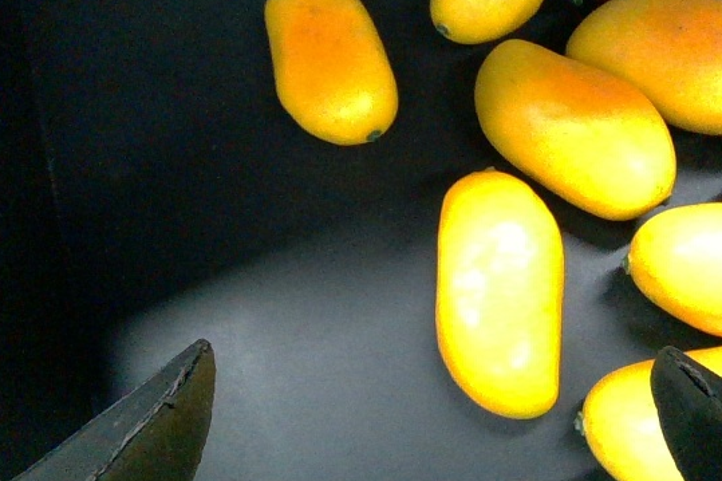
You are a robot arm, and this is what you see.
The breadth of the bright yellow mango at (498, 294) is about 5.8 cm.
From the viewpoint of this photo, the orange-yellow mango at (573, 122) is 25.6 cm away.
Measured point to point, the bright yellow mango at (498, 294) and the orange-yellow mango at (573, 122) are 9.2 cm apart.
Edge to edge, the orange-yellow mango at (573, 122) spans 6.5 cm.
